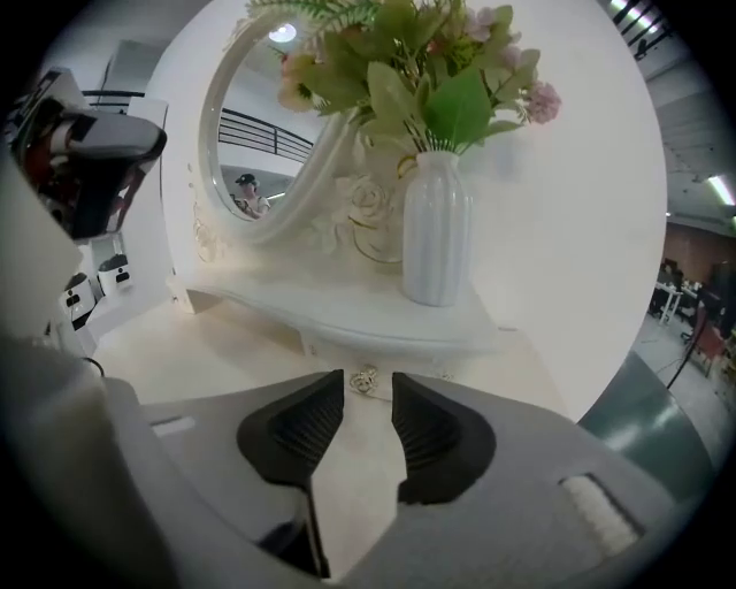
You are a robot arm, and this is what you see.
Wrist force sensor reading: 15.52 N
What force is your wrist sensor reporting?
My wrist sensor is reporting 15.52 N.

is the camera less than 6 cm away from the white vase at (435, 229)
no

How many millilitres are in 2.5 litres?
2,500 millilitres

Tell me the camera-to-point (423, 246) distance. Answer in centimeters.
about 13.1 cm

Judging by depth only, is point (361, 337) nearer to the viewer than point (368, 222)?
yes

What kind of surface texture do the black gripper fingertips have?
The black fingertips have ridged, grooved surfaces.

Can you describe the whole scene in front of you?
Your two black-tipped gripper fingers point towards a white dressing table with an oval mirror and carved floral decoration. A vase of leafy flowers stands on its raised shelf, and the mirror reflects a person in a dark cap. On the far right, a large indoor room with ceiling lights, tables and chairs can be seen.

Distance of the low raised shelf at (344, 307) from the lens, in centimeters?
about 15.4 cm

